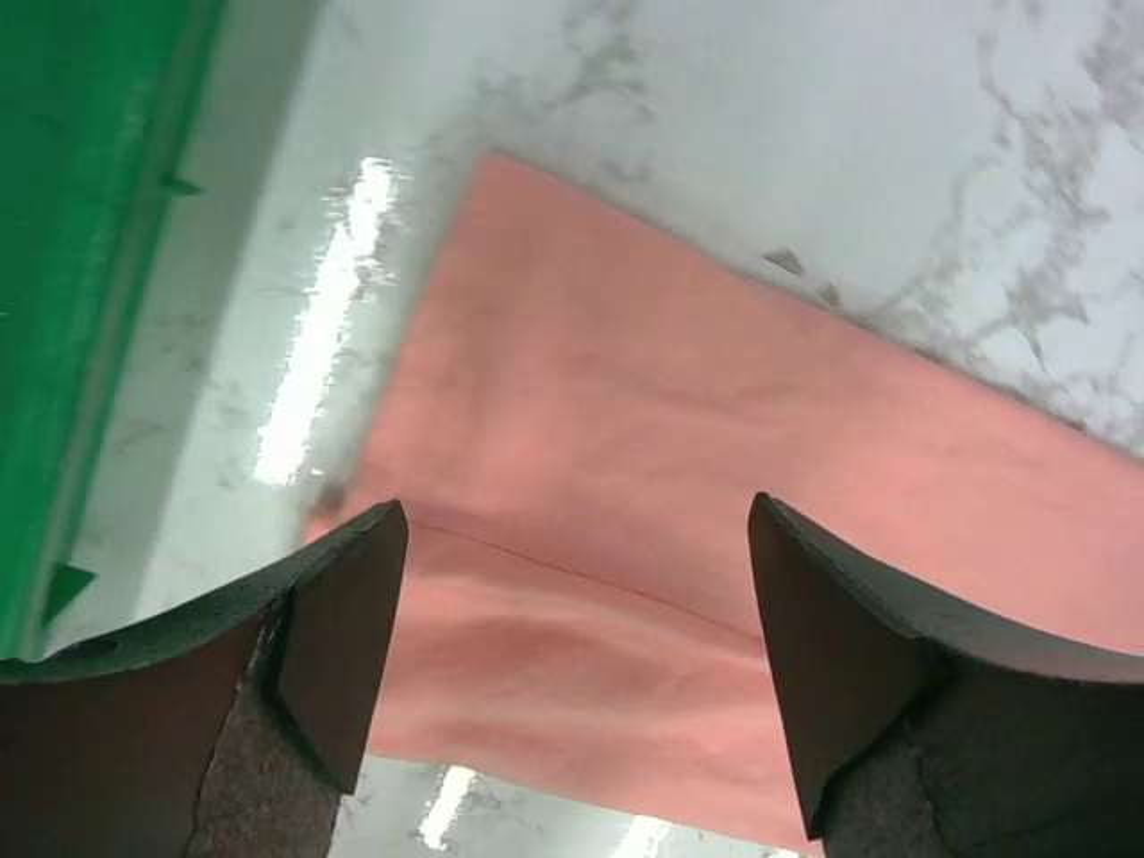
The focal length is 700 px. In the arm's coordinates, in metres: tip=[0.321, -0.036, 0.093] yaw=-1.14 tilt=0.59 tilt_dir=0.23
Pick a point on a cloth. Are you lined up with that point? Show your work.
Cloth: at (597, 397)
Going straight down, the gripper lands at: (542, 415)
Error right in the image ~ 0.018 m
Error up in the image ~ 0.006 m
Image right, in the arm's axes = (cos(yaw), sin(yaw)) = (cos(-1.14), sin(-1.14)) = (0.418, -0.909)
Image up, in the arm's axes = (-sin(yaw), cos(yaw)) = (0.909, 0.418)
Move = error right * image right + error up * image up = 0.018 * (0.418, -0.909) + 0.006 * (0.909, 0.418) = (0.013, -0.014) m
Target = tip + move = (0.321, -0.036) + (0.013, -0.014) = (0.334, -0.050) m
Length of the move = sqrt(0.013**2 + (-0.014)**2) = 0.019 m
Lined up (within 0.02 m)? 0.019 < 0.02, so yes
